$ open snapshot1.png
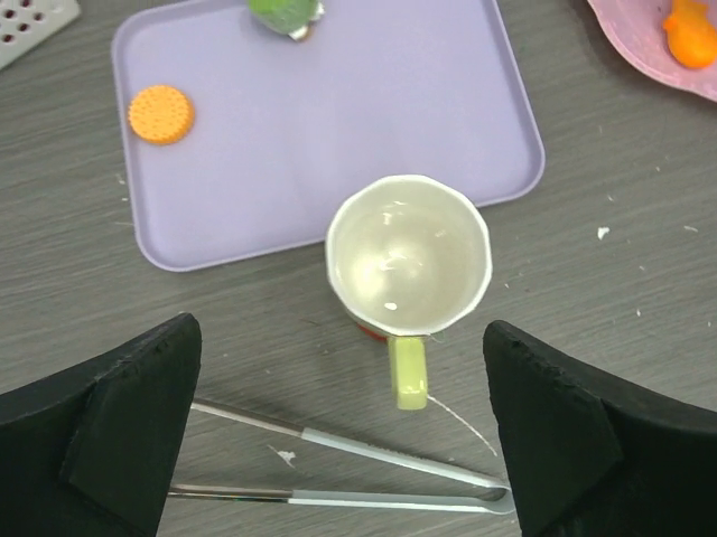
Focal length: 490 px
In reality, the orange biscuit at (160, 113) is 5.1 centimetres wide.
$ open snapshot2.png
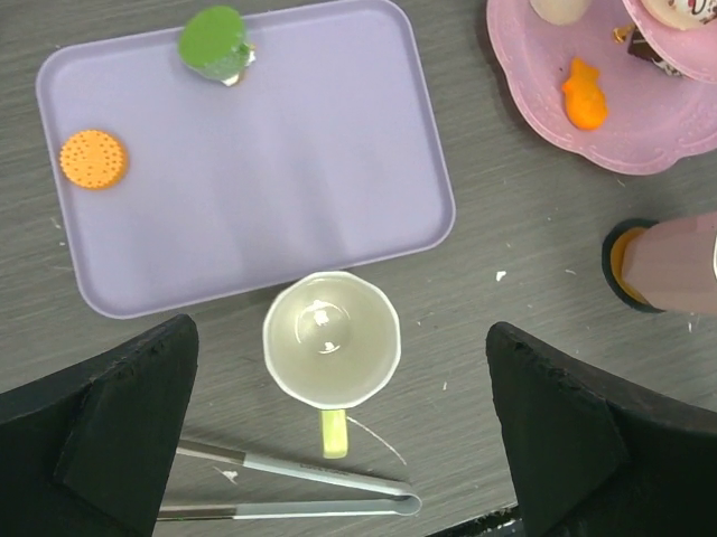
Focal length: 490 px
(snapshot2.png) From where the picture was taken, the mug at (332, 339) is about 39.4 centimetres away.
